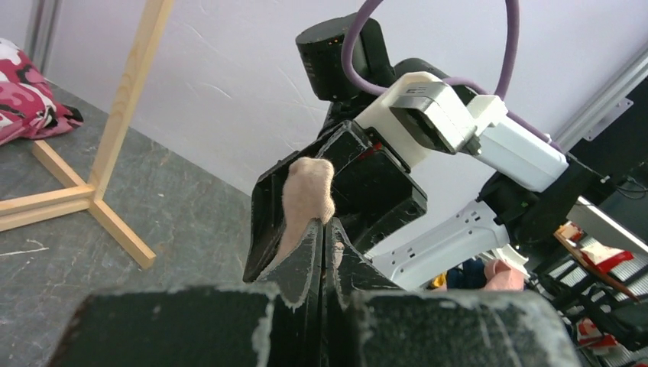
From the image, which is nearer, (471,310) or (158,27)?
(471,310)

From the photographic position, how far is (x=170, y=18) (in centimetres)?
65.0

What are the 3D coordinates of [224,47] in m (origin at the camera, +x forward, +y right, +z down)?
(0.667, -0.213, -0.279)

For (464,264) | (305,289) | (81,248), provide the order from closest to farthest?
1. (305,289)
2. (81,248)
3. (464,264)

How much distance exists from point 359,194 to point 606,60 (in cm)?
65.5

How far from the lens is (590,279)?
9.218 ft

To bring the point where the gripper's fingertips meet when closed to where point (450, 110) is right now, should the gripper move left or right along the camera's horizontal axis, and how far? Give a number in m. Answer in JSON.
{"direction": "right", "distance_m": 0.075}

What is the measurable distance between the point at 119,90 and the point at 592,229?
3.806 ft

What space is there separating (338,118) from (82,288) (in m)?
0.378

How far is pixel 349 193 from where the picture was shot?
245 millimetres

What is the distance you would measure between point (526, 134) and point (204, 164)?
2.064ft

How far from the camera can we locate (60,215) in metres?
0.457

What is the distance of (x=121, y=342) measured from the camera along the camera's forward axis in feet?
0.098

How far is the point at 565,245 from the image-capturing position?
281.6 cm

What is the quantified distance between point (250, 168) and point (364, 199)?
1.863 ft

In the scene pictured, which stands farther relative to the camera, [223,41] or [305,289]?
[223,41]

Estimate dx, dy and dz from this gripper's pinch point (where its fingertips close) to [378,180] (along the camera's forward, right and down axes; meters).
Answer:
(0.087, 0.037, -0.022)

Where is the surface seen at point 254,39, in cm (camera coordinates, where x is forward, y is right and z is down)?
(65.7, -14.9, -29.0)

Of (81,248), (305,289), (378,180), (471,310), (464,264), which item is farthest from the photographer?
(464,264)

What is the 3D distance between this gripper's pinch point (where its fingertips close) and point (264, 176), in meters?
0.124

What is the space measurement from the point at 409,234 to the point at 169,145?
59.9 centimetres

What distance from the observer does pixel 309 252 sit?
100 millimetres

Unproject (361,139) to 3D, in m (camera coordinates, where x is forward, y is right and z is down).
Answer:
(0.211, 0.020, -0.029)

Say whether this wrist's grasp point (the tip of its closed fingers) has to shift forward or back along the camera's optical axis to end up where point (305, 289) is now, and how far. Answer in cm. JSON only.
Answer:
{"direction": "back", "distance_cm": 7.6}

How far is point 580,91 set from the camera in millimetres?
632

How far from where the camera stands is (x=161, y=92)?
71.0 centimetres

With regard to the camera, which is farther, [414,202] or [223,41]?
[223,41]
